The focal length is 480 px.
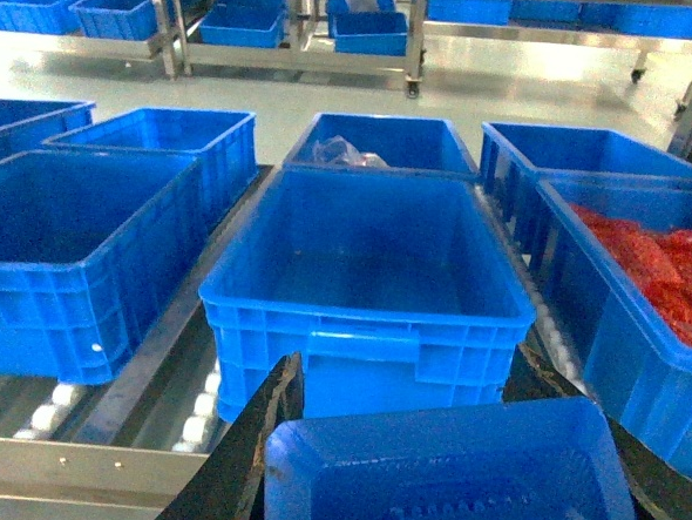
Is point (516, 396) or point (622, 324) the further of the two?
point (622, 324)

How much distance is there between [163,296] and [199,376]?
16.3cm

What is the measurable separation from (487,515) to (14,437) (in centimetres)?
59.0

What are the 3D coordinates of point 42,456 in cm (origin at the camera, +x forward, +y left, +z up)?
(46.8, 29.6, -19.2)

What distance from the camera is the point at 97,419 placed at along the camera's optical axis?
505 millimetres

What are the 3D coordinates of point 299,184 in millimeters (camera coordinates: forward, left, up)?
(816, 79, 129)

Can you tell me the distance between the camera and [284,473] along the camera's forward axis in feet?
0.228

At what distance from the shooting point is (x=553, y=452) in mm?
67

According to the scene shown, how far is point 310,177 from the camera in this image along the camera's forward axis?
81.1 cm

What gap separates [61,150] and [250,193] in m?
0.394

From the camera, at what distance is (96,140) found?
3.542ft

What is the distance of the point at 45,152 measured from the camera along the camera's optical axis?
34.37 inches

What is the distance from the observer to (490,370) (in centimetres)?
44.8

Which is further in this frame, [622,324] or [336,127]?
[336,127]

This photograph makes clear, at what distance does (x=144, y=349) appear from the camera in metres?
0.604

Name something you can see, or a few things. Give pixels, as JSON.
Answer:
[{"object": "empty blue bin", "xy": [365, 268]}, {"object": "clear bag", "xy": [343, 152]}]

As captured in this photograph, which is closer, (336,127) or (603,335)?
(603,335)
